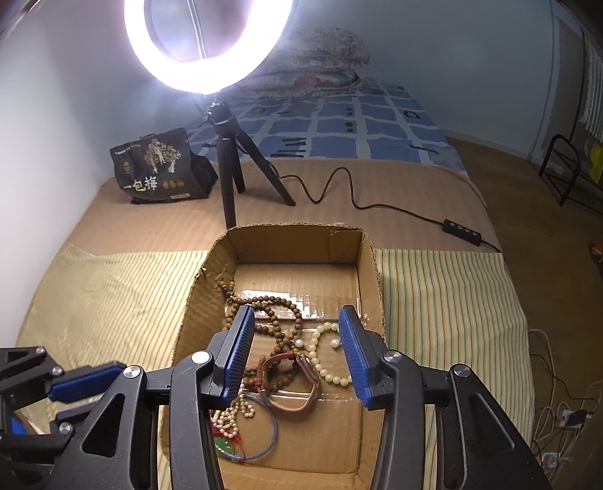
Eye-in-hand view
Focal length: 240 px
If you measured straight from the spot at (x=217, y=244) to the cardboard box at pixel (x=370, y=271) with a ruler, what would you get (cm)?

16.8 cm

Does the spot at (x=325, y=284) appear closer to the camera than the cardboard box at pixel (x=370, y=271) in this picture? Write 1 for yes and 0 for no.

0

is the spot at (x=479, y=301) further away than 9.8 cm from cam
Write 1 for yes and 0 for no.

1

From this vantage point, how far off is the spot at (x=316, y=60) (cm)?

74.8 cm

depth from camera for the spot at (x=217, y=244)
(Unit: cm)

25.9 cm

